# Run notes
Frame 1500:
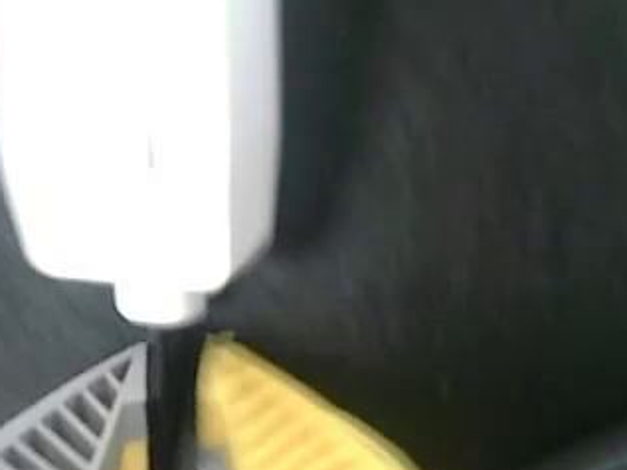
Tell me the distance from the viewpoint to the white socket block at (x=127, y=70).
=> 8.6 cm
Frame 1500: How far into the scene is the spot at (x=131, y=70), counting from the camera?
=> 8.6 cm
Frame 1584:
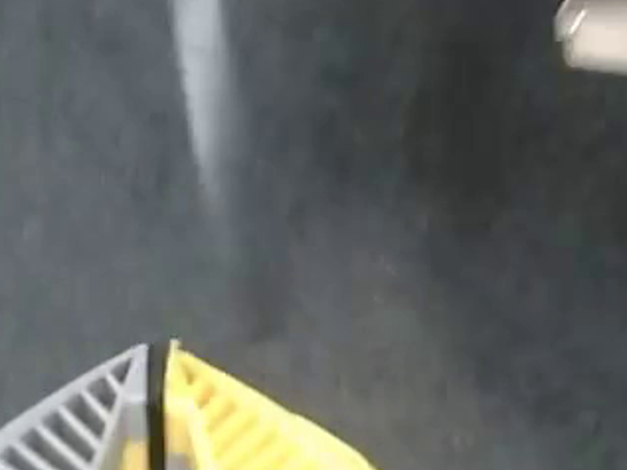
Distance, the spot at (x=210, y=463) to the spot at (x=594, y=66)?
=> 9.0 cm
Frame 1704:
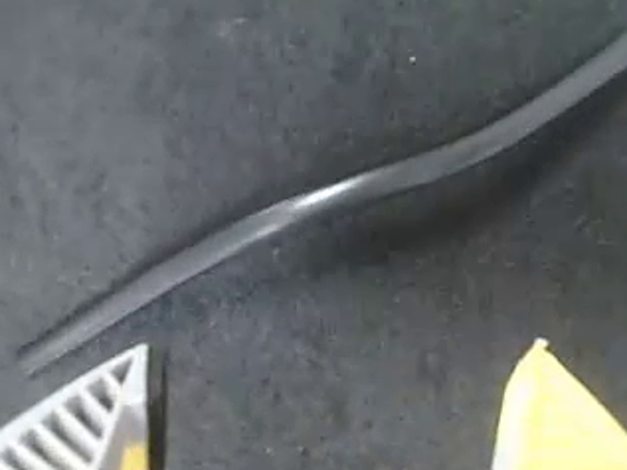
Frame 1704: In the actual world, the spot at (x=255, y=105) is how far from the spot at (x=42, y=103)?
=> 3.6 cm
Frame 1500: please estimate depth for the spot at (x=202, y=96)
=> 8.6 cm
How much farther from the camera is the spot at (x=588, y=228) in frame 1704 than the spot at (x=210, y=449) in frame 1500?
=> 5.3 cm
